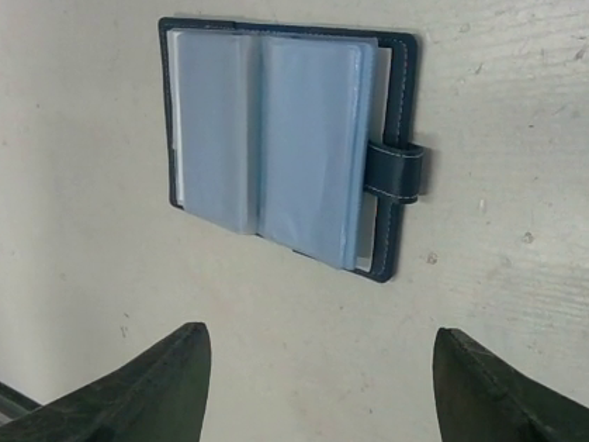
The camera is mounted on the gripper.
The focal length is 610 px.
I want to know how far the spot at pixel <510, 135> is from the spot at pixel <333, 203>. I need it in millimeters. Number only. 80
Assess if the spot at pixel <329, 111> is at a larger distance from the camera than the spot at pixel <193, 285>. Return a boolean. false
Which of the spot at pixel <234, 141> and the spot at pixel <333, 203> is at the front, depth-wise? spot at pixel <333, 203>
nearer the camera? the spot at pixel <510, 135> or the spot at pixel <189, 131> spot at pixel <510, 135>
